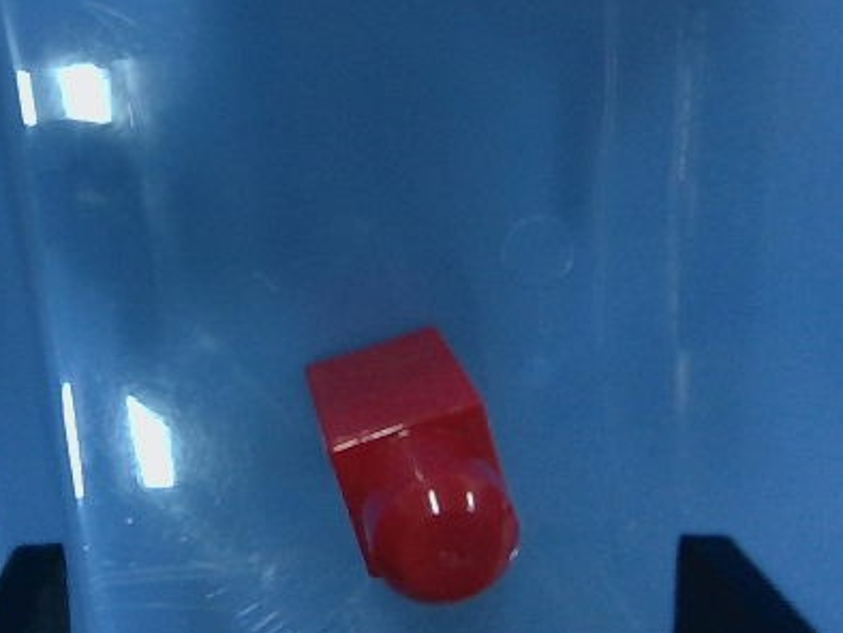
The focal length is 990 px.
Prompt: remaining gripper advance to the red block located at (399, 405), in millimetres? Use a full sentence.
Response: The fingertips would come level with the red block located at (399, 405) after a forward move of 34 mm.

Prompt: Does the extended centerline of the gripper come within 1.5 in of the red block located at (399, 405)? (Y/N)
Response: Y

